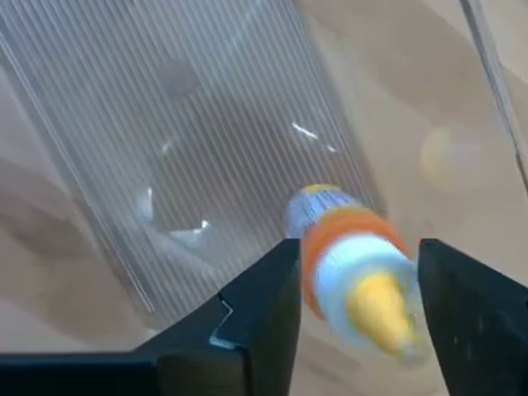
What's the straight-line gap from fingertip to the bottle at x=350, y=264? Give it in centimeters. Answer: 0.5 cm
